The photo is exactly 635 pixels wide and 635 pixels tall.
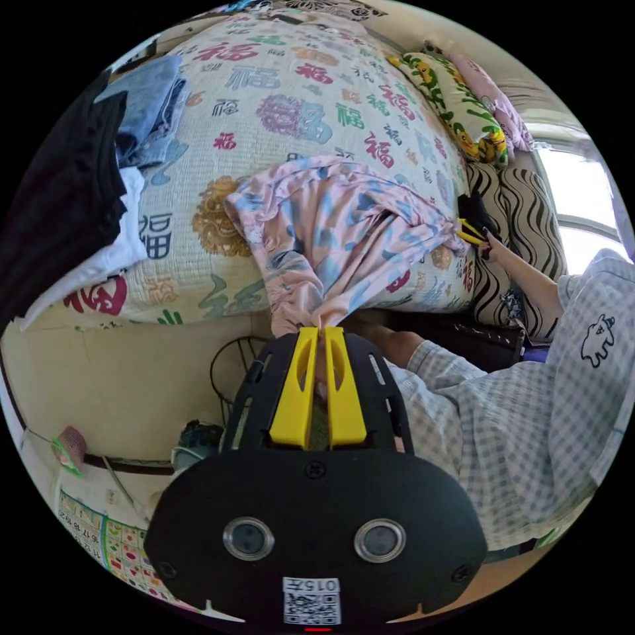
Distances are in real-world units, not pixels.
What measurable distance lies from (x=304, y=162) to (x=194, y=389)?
3.650 ft

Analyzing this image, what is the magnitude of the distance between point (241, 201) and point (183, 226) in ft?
0.41

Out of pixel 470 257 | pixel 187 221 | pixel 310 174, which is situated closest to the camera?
pixel 187 221

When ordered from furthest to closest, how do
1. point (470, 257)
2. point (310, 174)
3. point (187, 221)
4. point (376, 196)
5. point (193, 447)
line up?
point (470, 257), point (193, 447), point (376, 196), point (310, 174), point (187, 221)

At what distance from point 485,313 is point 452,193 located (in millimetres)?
748

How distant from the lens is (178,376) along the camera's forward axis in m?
0.81

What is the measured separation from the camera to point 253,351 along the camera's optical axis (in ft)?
2.99

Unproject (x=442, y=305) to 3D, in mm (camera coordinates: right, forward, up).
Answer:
(617, 812, 92)

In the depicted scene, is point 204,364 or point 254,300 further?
point 204,364

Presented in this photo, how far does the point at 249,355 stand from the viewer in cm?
91.0

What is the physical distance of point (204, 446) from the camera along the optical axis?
26.97 inches

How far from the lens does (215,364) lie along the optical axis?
35.20 inches

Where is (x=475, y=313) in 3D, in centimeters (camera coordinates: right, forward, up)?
(102.4, 96.4, 6.9)

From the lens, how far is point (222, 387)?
36.84 inches

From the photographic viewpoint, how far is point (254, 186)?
0.30m

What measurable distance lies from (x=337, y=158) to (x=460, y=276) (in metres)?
0.87

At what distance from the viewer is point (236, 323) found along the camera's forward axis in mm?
901

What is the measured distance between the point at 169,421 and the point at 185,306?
3.171 feet

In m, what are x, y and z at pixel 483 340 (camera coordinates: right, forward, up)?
(0.817, 0.704, -0.083)

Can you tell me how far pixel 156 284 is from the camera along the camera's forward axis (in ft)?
0.91

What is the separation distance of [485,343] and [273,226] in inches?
40.20

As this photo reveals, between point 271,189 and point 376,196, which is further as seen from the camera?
point 376,196

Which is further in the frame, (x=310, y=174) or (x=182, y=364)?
(x=182, y=364)
